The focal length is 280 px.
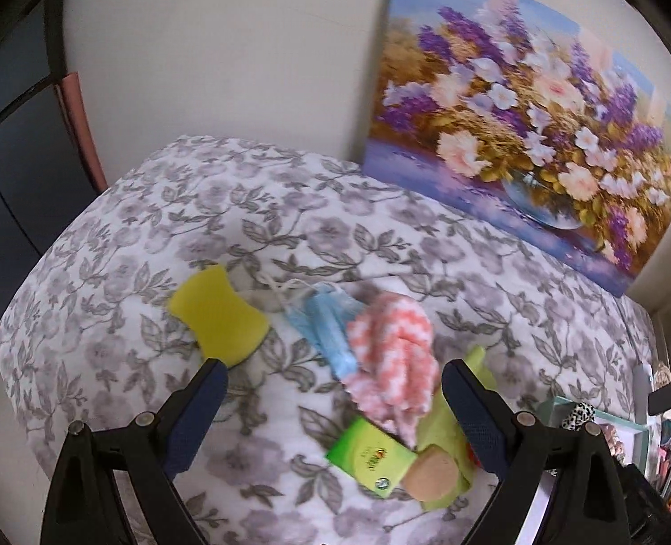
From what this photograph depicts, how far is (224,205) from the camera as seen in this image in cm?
39.4

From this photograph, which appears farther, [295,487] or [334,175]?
[334,175]

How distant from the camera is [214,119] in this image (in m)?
0.544

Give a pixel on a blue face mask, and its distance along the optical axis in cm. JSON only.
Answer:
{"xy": [329, 332], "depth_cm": 24.5}

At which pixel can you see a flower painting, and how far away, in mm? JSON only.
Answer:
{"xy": [526, 112], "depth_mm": 274}

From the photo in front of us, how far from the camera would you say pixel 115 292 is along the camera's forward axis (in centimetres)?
28.4

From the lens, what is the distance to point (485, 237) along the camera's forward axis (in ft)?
1.265

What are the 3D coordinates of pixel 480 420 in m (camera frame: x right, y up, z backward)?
(0.050, -0.050, -0.074)

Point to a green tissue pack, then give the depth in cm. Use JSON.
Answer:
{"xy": [370, 459], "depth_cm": 18.2}

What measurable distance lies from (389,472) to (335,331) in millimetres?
135

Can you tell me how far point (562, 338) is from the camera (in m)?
0.280

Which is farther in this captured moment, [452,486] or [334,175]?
[334,175]

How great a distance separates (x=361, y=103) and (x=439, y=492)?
1.818ft

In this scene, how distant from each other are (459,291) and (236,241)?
0.959ft

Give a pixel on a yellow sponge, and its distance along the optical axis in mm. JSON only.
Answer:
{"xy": [218, 320], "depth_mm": 240}

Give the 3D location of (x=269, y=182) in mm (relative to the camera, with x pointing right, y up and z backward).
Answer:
(-110, 151, -433)

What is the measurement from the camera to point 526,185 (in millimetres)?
341

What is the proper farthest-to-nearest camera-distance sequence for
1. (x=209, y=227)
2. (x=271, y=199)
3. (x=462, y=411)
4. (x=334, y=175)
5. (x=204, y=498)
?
1. (x=334, y=175)
2. (x=271, y=199)
3. (x=209, y=227)
4. (x=204, y=498)
5. (x=462, y=411)

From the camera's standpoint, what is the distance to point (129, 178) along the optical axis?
17.90 inches

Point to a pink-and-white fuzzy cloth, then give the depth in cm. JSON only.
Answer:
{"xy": [394, 358], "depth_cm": 20.8}

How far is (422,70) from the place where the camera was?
1.008 ft

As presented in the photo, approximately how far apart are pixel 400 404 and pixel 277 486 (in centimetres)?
13.1
